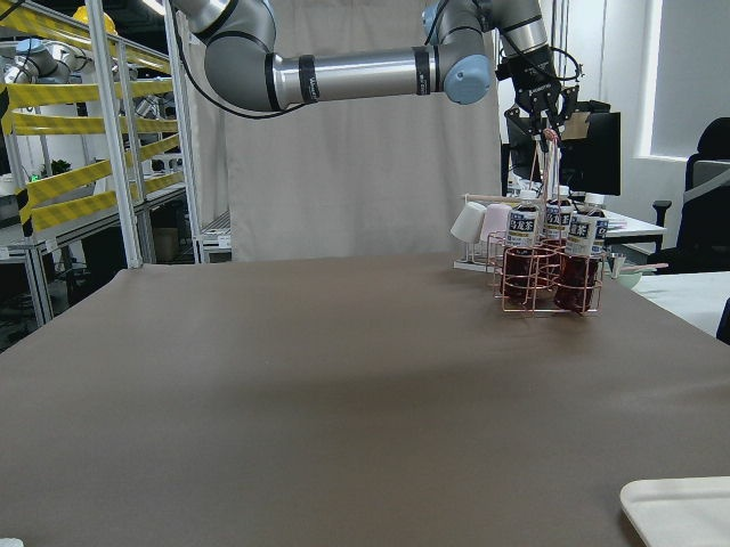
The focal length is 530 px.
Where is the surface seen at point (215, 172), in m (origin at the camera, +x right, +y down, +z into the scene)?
(-0.574, -0.377, 2.000)

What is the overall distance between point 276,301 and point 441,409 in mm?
550

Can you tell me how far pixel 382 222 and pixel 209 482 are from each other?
1.503 metres

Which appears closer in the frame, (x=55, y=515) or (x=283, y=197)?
(x=55, y=515)

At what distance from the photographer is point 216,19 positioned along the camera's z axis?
2.464 ft

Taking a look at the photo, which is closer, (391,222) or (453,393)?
(453,393)

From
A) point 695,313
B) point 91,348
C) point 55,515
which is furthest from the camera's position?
point 695,313

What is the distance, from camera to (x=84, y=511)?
514mm

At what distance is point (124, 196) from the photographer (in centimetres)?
133.0

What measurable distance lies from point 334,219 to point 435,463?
1.449 meters

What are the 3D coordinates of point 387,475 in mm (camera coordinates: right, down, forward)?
(22, 212, 548)

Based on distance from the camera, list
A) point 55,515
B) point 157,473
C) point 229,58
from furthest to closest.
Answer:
point 229,58, point 157,473, point 55,515

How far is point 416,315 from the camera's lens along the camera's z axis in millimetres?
1005

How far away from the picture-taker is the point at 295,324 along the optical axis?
98.5 cm

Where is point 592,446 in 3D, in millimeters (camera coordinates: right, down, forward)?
(250, 193, 583)

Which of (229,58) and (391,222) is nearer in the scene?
(229,58)

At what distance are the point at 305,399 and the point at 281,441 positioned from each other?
0.099m

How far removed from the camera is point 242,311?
3.508 feet

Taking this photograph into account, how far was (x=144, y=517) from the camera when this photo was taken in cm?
50.1

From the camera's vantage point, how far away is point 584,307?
3.161 ft

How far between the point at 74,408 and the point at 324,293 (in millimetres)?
561

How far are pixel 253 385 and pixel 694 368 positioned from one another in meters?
0.627

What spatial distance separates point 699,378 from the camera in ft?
2.356
